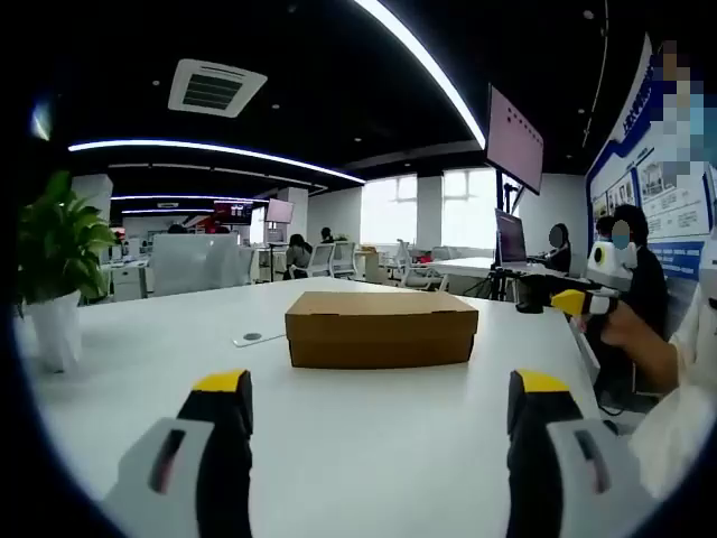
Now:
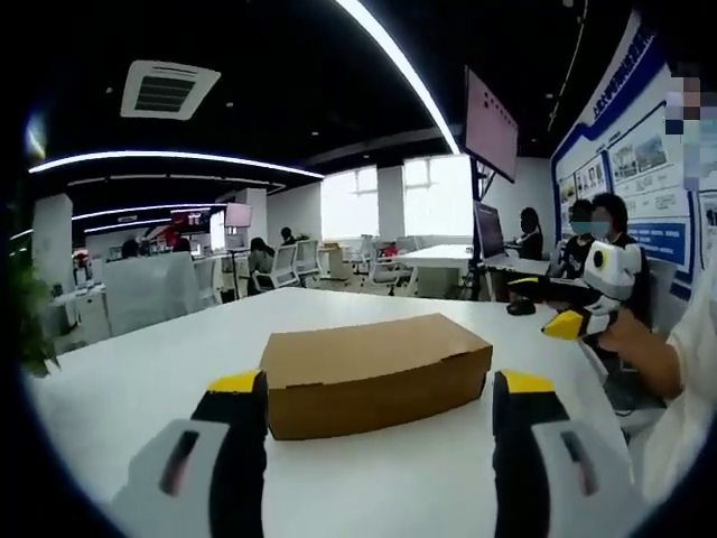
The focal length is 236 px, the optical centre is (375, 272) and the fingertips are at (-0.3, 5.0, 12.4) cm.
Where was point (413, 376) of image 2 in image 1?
[410, 322]
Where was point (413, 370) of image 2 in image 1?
[409, 316]
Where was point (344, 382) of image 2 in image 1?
[354, 316]
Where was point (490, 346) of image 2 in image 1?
[476, 311]
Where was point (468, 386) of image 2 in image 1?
[459, 343]
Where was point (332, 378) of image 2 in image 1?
[346, 313]
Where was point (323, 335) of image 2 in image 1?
[343, 294]
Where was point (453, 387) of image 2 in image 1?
[445, 341]
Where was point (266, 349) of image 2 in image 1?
[298, 298]
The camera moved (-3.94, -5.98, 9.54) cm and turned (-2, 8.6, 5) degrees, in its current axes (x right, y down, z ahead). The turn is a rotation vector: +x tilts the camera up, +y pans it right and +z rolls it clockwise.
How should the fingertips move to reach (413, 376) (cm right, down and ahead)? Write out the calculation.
Same point in image 1: (410, 322)
Lens distortion: too large to triangulate
Depth by eye ≈ 24.6 cm
Right of the camera ≈ 4.3 cm
Down from the camera ≈ 11.7 cm
Offset = (right, down, depth) − fingertips = (4.3, 11.7, 24.6) − (-0.3, 5.0, 12.4) = (4.6, 6.7, 12.2) cm
Between the fingers? no
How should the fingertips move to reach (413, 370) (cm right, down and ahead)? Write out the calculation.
Same point in image 1: (409, 316)
Lens distortion: too large to triangulate
Depth by eye ≈ 24.5 cm
Right of the camera ≈ 4.2 cm
Down from the camera ≈ 11.0 cm
Offset = (right, down, depth) − fingertips = (4.2, 11.0, 24.5) − (-0.3, 5.0, 12.4) = (4.5, 6.0, 12.1) cm
Between the fingers? no
